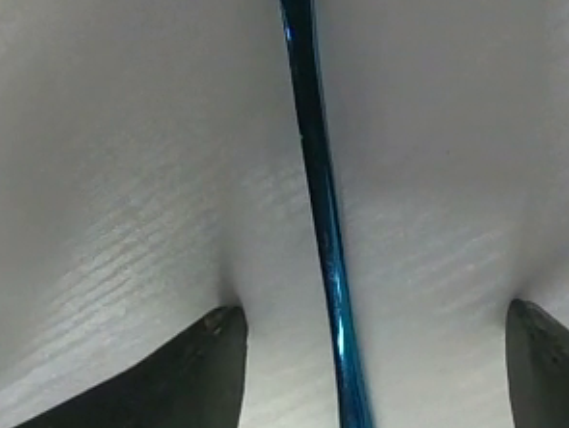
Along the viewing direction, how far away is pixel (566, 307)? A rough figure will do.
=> About 14 centimetres from the camera.
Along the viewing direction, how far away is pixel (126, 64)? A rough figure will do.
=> About 12 centimetres from the camera.
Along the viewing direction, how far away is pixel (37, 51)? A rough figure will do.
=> About 12 centimetres from the camera.
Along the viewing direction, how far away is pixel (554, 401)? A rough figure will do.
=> About 10 centimetres from the camera.
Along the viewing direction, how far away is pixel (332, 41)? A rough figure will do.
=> About 11 centimetres from the camera.
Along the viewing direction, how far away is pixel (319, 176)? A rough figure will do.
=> About 13 centimetres from the camera.
